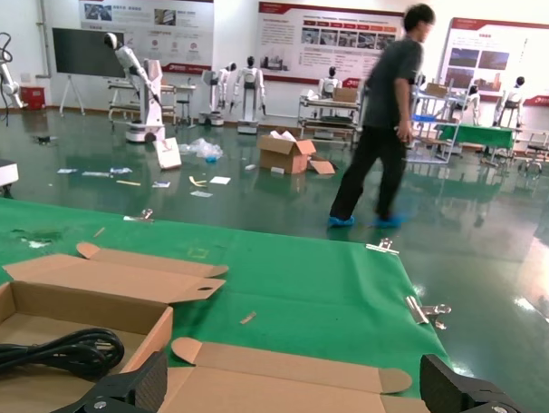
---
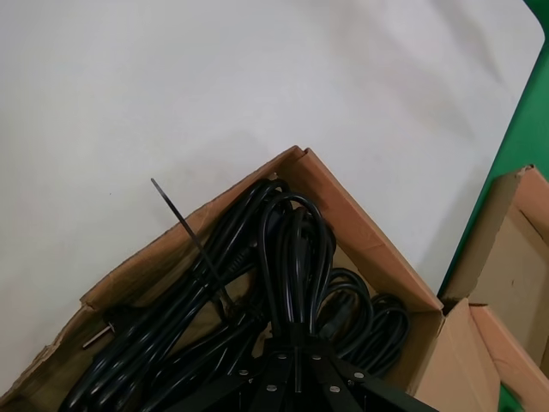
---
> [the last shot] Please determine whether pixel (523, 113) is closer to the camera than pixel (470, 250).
no
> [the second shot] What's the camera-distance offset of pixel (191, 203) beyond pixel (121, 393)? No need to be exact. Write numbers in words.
nine centimetres
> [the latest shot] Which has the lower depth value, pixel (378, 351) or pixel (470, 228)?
pixel (378, 351)
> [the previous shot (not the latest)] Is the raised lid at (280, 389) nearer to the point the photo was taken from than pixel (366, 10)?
yes
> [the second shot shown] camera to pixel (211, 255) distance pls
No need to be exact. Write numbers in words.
twenty-three centimetres
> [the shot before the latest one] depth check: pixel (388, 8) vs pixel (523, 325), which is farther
pixel (388, 8)
